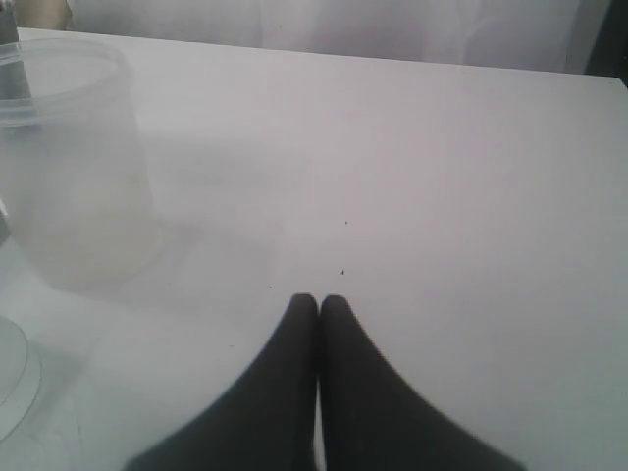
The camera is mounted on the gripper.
[request] how far is it point (39, 399) to point (515, 224)
A: 14 inches B: 8 inches
[reply] A
[request] What is the direct line distance between the frosted container at (73, 167) and point (132, 47)?
A: 15 inches B: 21 inches
[reply] B
[request] Along the viewing direction, how far away is the frosted container at (73, 167)?
A: 10 inches B: 6 inches C: 18 inches D: 3 inches
[reply] A
[request] What's the distance from my viewpoint to point (132, 47)?
A: 54 inches B: 29 inches
[reply] B
[request] What distance is there between point (243, 186) and point (289, 90)?
A: 18 inches B: 9 inches
[reply] B
